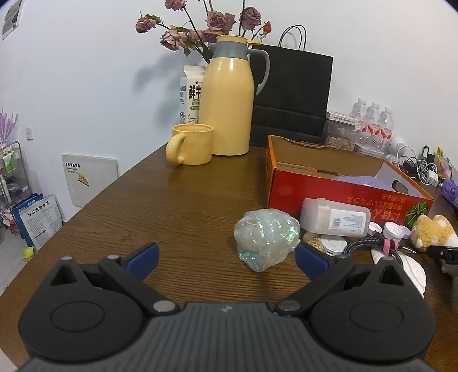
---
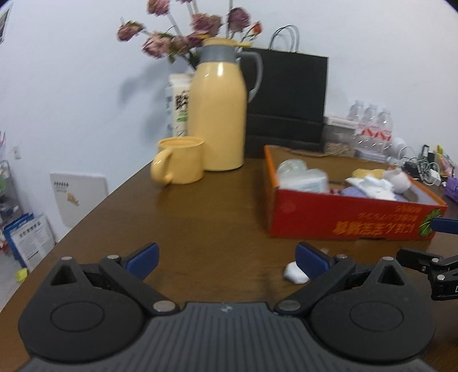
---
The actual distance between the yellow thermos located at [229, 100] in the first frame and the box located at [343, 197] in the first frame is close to 13.3 inches.
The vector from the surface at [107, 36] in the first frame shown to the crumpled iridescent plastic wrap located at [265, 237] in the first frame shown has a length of 39.4 inches.
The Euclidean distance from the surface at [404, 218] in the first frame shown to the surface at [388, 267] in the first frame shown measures 12.4 inches.
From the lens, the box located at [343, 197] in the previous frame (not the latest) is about 11.1 inches away.
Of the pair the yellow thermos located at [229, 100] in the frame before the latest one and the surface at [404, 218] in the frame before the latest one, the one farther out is the yellow thermos located at [229, 100] in the frame before the latest one.
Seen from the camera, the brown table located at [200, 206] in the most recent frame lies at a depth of 13.5 inches.
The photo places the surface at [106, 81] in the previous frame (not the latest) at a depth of 28.7 inches.
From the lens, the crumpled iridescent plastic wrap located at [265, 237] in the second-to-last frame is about 7.6 inches away.
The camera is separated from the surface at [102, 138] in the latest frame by 29.9 inches.
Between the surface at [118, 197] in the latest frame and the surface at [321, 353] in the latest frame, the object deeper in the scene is the surface at [118, 197] in the latest frame.
